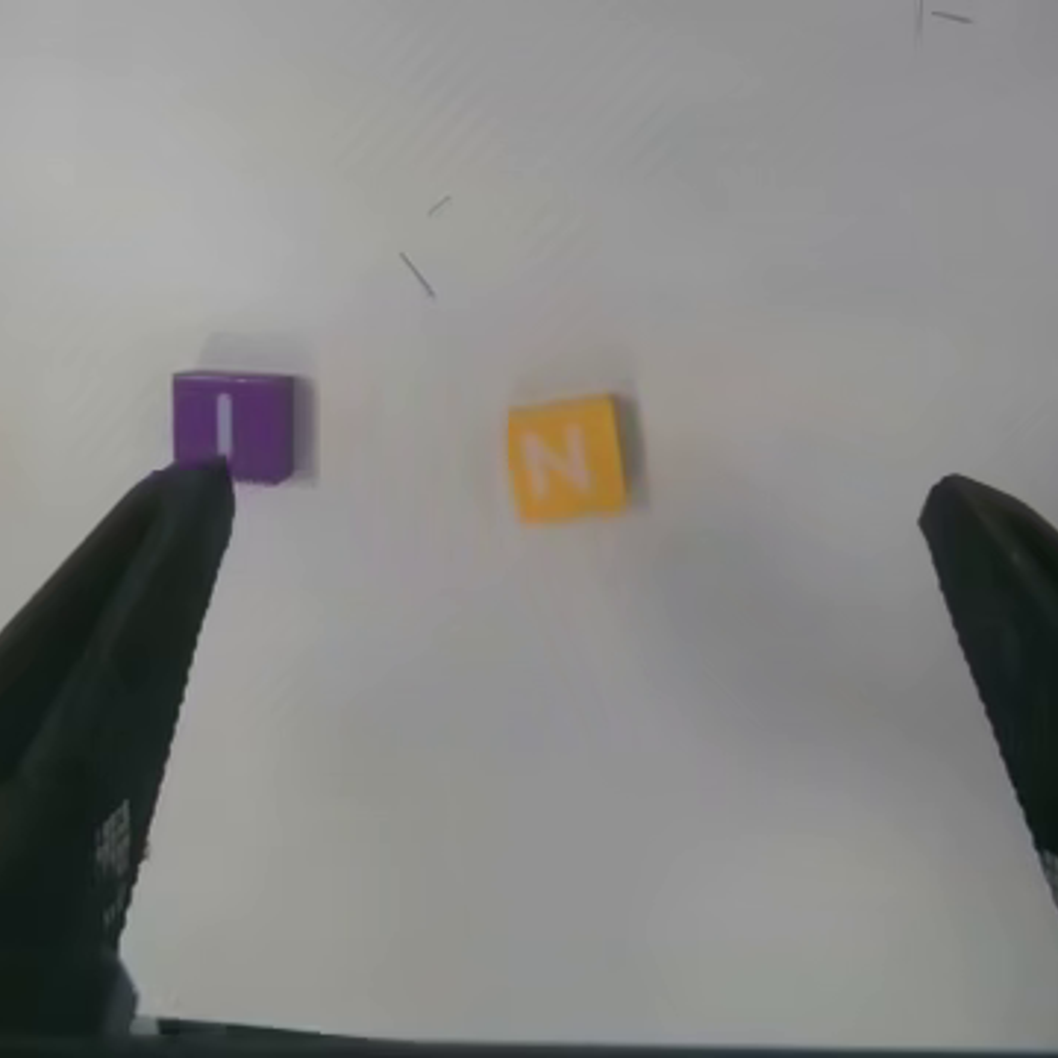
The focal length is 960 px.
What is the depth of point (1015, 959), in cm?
28.7
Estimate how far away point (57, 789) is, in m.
0.08
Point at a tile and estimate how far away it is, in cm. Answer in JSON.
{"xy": [236, 409], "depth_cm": 25.5}
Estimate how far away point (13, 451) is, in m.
0.28
